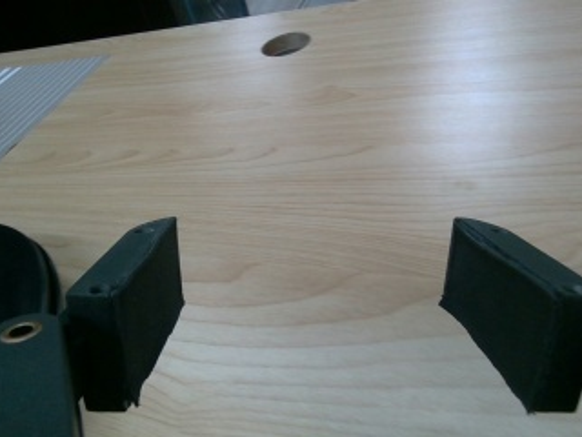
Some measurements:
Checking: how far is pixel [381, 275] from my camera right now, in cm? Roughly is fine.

It's about 19 centimeters away.

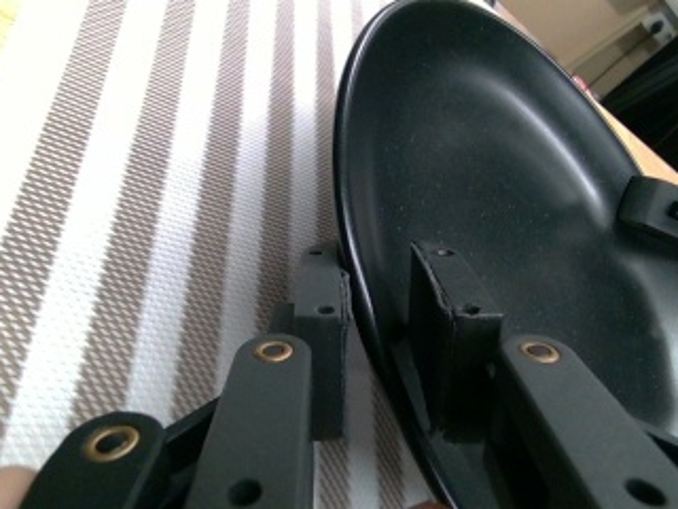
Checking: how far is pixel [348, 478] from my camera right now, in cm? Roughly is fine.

It's about 14 centimeters away.

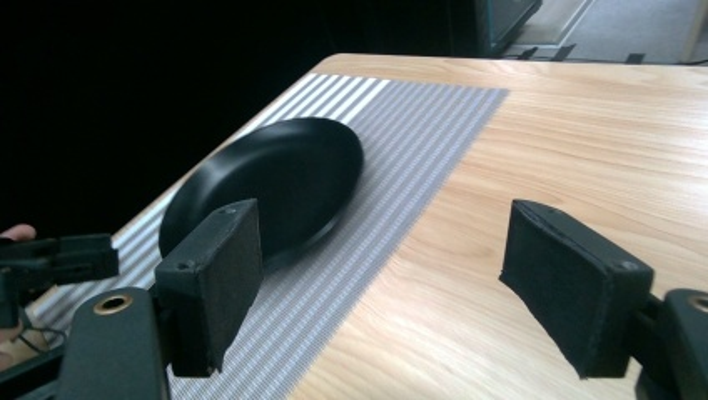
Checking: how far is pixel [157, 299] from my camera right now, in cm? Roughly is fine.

It's about 7 centimeters away.

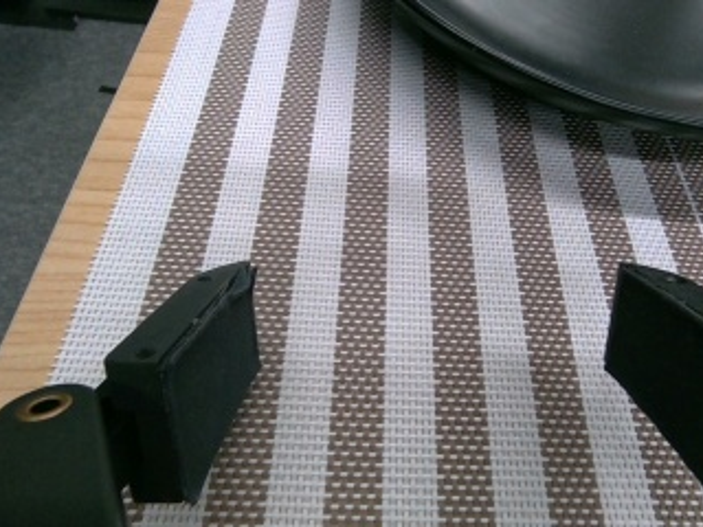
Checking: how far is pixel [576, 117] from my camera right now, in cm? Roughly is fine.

It's about 15 centimeters away.

